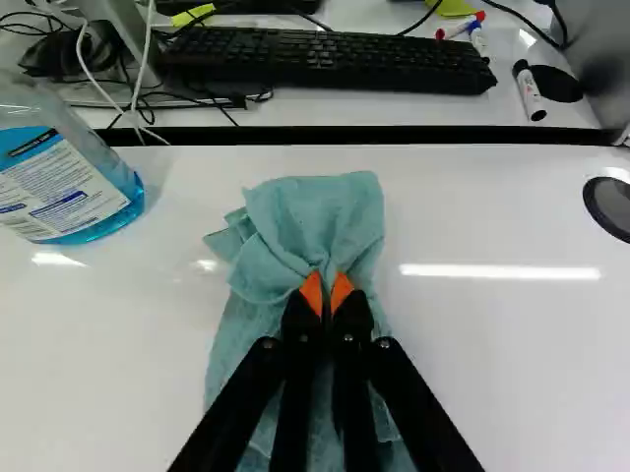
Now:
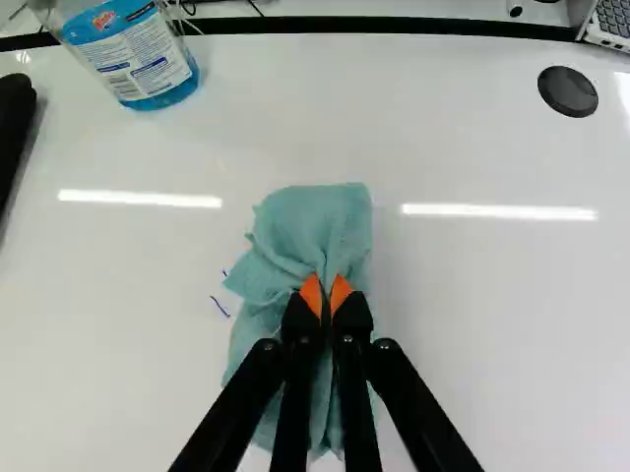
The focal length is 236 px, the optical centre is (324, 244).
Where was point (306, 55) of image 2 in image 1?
[288, 171]
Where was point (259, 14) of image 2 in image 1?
[232, 123]
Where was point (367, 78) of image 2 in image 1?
hidden
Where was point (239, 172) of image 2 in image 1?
[177, 349]
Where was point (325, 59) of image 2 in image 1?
[311, 176]
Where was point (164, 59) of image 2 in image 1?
[82, 193]
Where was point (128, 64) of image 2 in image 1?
[23, 205]
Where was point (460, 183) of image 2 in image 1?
[519, 364]
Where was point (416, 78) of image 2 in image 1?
[430, 199]
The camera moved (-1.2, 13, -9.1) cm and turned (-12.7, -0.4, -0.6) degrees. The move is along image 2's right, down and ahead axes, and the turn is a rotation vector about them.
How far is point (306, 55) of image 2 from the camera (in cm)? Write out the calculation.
Match in image 1: (288, 171)
Lens distortion: small
Corrected for the turn = (288, 171) rotated by (12.7, 0.4, 0.6) degrees = (287, 108)
Disparity in y = 108 − 55 = 53 px
Pixels from centre = 108 − 244 = -136 px
Depth = (focal length × move down − pixels from centre × move ahead) ÷ disparity = (236 × 13 − (-136) × (-9.1)) ÷ 53 = (3068 − 1237.6) ÷ 53 = 1830.4 ÷ 53 = 34.5 cm
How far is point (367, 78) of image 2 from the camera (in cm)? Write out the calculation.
Match in image 1: hidden, so can't triangulate
Depth by eye ≈ 32.6 cm
